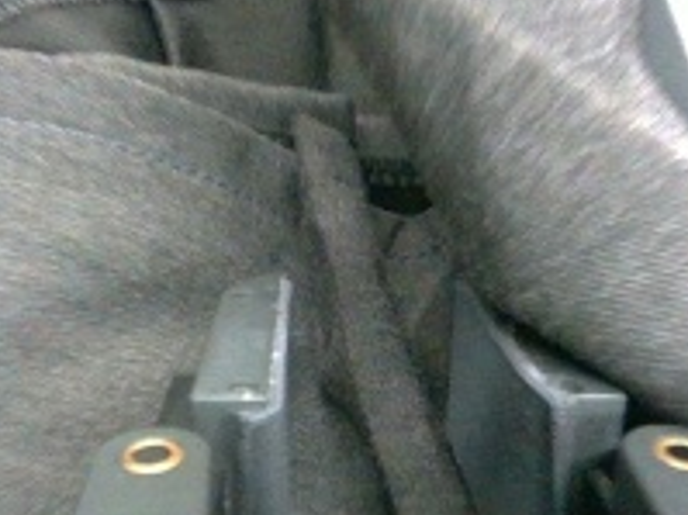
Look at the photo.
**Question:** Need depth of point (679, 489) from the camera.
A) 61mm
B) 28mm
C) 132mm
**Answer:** A)

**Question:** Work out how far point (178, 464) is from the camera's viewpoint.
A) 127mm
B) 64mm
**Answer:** B)

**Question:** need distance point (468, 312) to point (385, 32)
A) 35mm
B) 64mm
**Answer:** A)

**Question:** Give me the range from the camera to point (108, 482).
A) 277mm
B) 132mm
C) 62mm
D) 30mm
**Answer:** C)

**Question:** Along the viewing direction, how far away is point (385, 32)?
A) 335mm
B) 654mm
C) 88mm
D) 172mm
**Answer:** C)

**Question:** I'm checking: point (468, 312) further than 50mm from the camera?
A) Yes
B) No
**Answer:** A)

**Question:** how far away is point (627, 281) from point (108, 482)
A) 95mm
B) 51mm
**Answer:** B)

